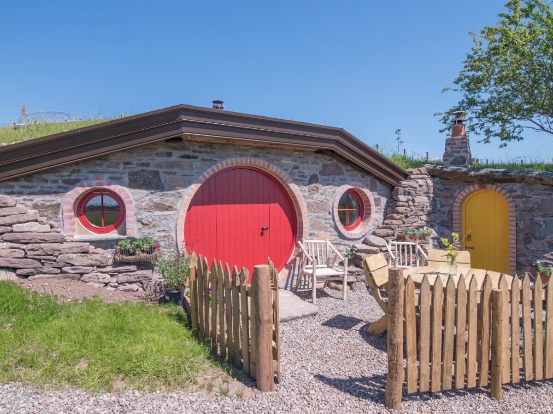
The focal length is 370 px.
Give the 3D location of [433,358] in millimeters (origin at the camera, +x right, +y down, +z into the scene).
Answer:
(1416, 1367, 3372)

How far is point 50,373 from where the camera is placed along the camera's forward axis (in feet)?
11.1

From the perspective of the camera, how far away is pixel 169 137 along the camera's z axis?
6064 millimetres

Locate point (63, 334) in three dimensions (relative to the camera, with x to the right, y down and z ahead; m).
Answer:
(-2.30, 1.37, 4.00)

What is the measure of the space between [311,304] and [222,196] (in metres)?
2.58

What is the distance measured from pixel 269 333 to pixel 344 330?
7.05 ft

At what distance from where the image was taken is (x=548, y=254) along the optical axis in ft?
24.4

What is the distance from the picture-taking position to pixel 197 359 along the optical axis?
3.84 metres

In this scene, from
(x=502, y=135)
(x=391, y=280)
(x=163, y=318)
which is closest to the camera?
(x=391, y=280)

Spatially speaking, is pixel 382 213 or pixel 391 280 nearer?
pixel 391 280

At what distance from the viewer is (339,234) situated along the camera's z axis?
816cm

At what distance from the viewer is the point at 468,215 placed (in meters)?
8.59

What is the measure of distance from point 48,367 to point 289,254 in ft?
16.7

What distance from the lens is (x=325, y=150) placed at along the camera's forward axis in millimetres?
7952

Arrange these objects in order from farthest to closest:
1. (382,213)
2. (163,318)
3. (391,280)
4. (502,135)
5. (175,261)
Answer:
1. (502,135)
2. (382,213)
3. (175,261)
4. (163,318)
5. (391,280)

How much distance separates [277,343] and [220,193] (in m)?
3.92

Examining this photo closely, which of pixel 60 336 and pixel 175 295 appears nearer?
pixel 60 336

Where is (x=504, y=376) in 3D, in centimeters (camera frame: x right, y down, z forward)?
(214, 158, 351)

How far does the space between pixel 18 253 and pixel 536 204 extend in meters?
9.32

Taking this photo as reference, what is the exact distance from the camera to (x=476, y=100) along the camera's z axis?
12.6 metres

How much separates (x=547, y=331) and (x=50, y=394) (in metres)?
4.55

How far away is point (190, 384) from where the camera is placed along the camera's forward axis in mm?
3486

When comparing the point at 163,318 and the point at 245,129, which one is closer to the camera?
the point at 163,318
